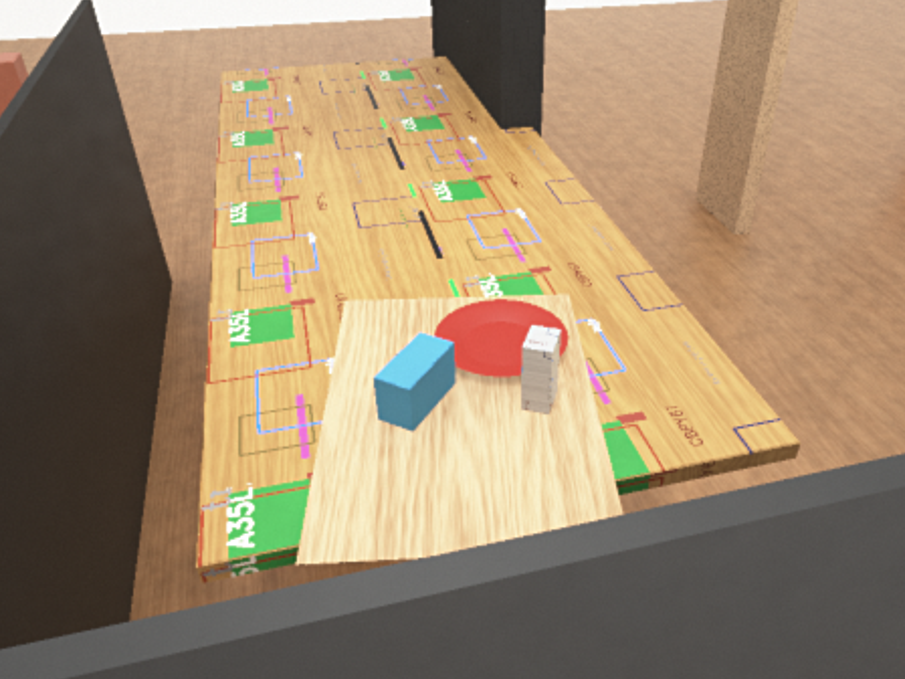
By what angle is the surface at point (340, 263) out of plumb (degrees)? 90°
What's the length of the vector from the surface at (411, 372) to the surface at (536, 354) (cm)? 15 cm
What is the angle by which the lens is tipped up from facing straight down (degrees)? 55°
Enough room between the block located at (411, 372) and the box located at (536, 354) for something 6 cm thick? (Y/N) Y
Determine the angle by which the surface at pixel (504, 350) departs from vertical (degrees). 90°
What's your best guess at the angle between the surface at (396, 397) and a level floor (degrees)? 89°
